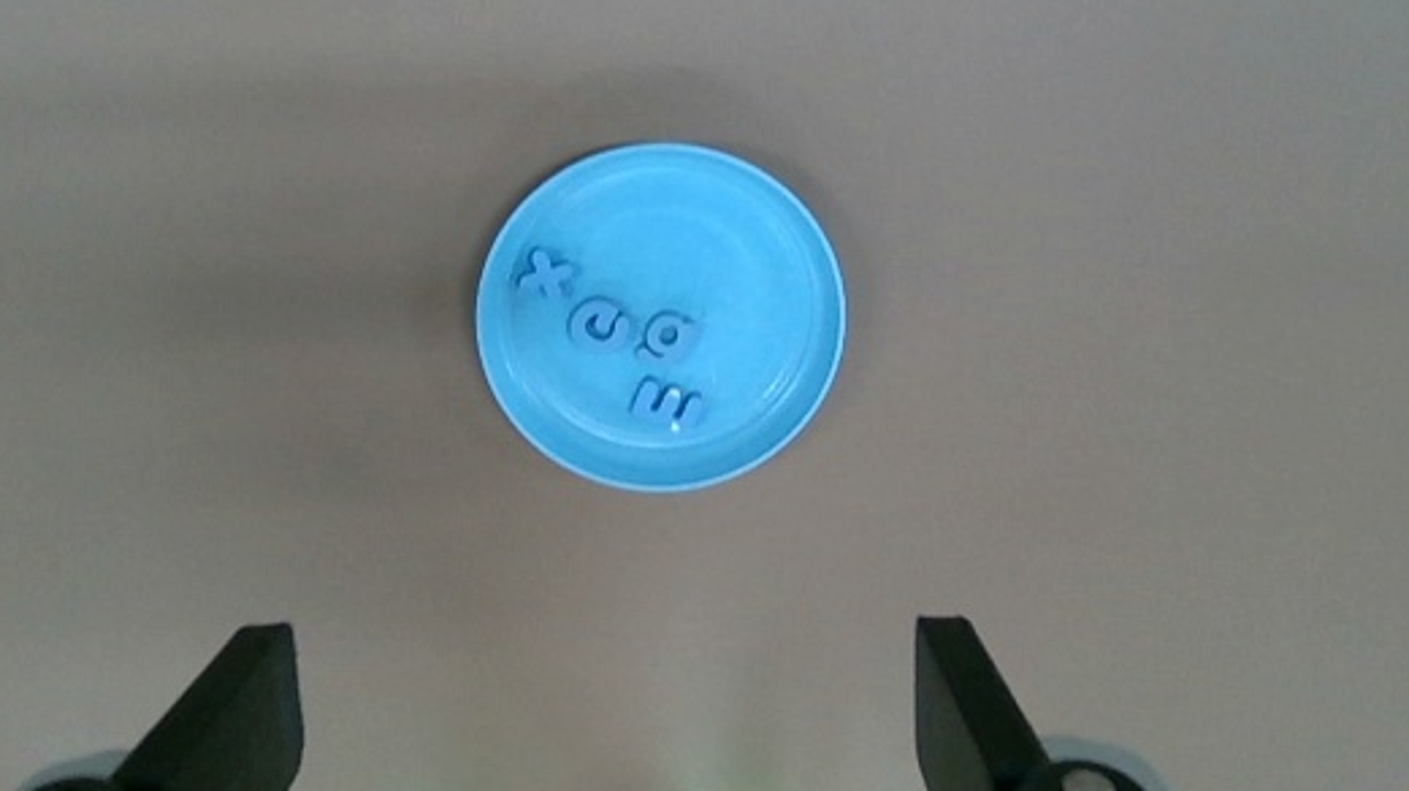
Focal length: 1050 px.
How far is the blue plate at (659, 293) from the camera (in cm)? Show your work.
Physical size ≈ 19.7 cm
Opposite edges: (478, 316), (844, 316)
Size in pixels = 844 - 478 = 366 px
Distance = focal length × physical size / size in pixels = 1050 × 19.7 / 366 = 56.5 cm
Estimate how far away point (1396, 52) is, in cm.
55.7
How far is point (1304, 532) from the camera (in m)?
0.64
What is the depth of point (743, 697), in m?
0.66
